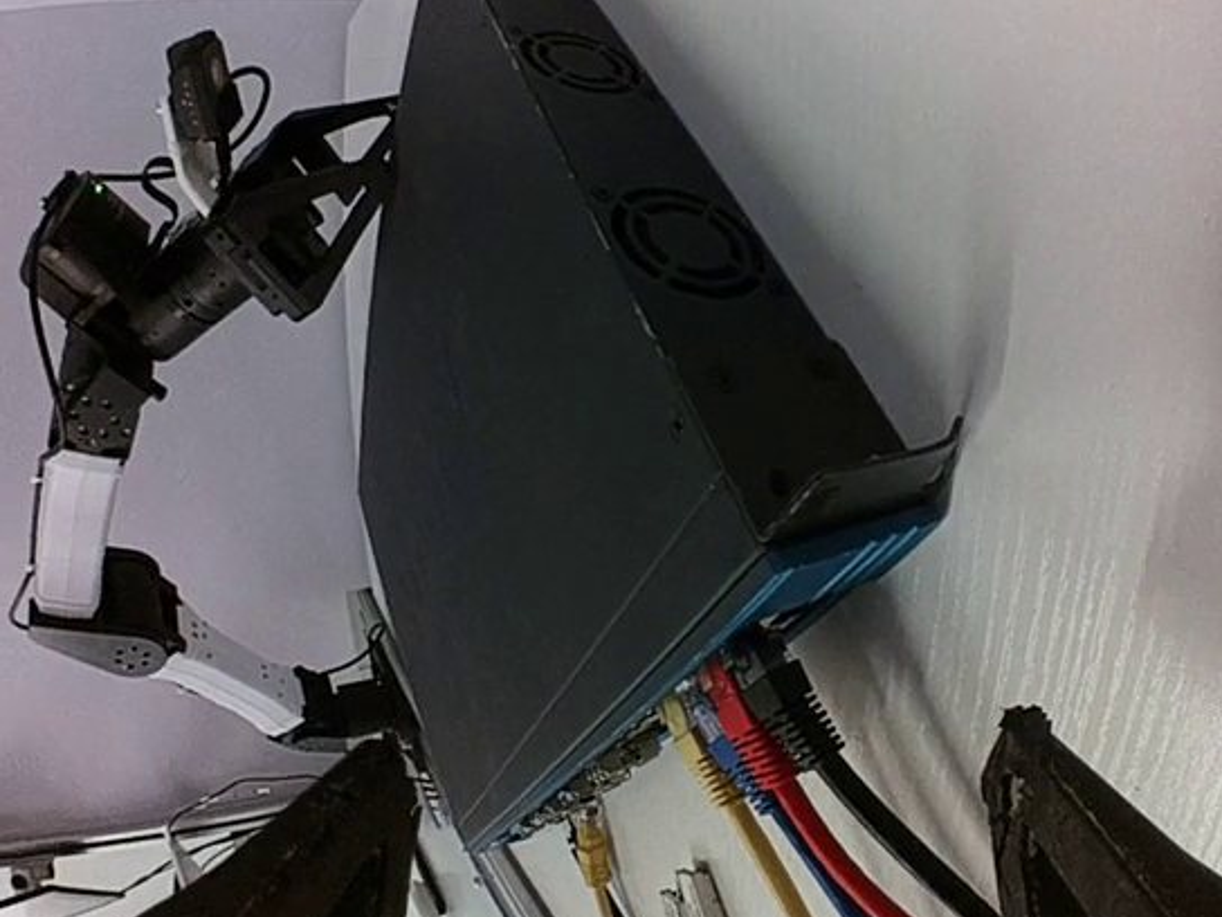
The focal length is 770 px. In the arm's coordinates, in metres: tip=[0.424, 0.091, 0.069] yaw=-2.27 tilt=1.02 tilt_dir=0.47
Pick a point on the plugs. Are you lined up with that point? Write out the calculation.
Plugs: at (753, 720)
Going straight down, the gripper lands at: (1018, 637)
Gap right in the picture ≈ -0.043 m
Gap up in the picture ≈ -0.026 m
Picture right, in the arm's axes = (cos(yaw), sin(yaw)) = (cos(-2.27), sin(-2.27)) = (-0.644, -0.765)
Picture up, in the arm's axes = (-sin(yaw), cos(yaw)) = (0.765, -0.644)
Move = gap right * picture right + gap up * picture up = -0.043 * (-0.644, -0.765) + (-0.026) * (0.765, -0.644) = (0.008, 0.050) m
Target = tip + move = (0.424, 0.091) + (0.008, 0.050) = (0.432, 0.141) m
Length of the move = sqrt(0.008^2 + 0.050^2) = 0.051 m
Lined up (within 0.02 m)? 0.051 >= 0.02, so no
